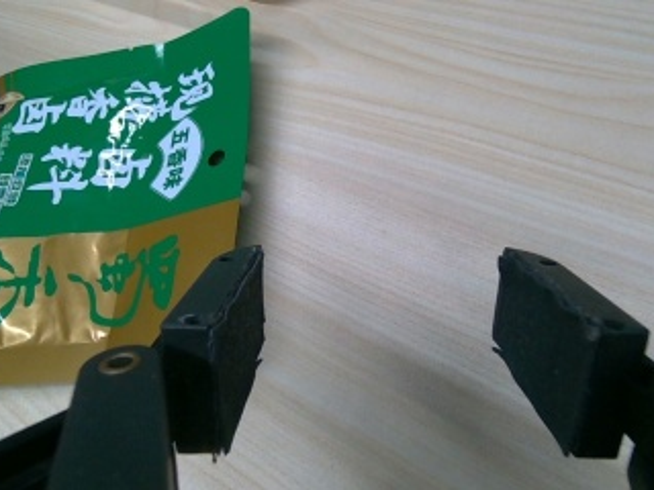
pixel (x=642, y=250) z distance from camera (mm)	143
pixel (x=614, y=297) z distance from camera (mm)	138
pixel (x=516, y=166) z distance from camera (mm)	165
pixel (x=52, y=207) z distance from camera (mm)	189
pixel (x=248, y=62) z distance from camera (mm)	200
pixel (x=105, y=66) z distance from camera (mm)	223
